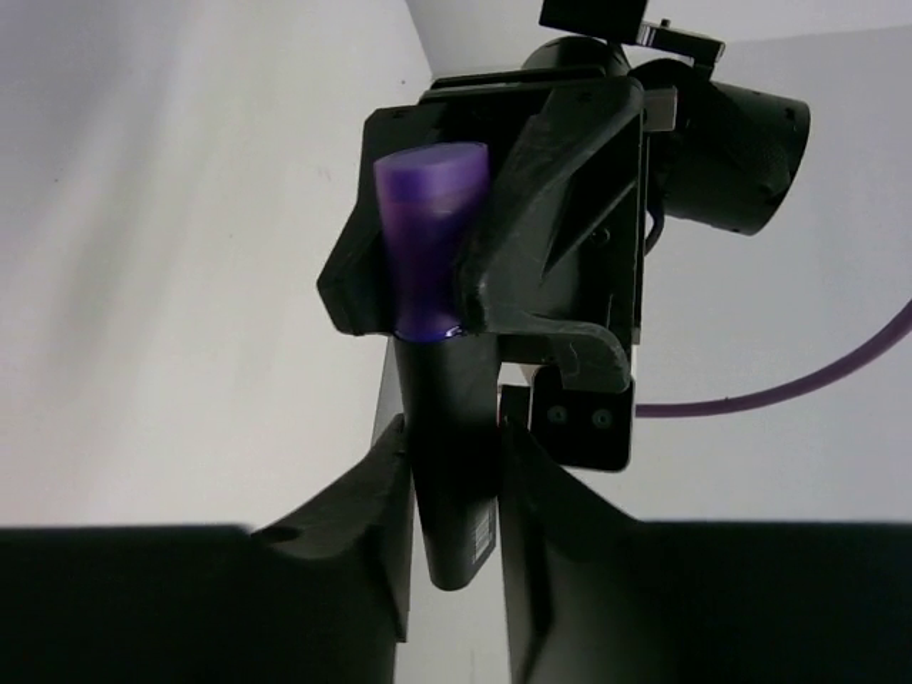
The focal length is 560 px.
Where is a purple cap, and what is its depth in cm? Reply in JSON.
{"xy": [428, 242], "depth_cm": 9.9}
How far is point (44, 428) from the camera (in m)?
0.287
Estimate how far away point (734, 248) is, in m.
0.779
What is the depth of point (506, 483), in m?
0.117
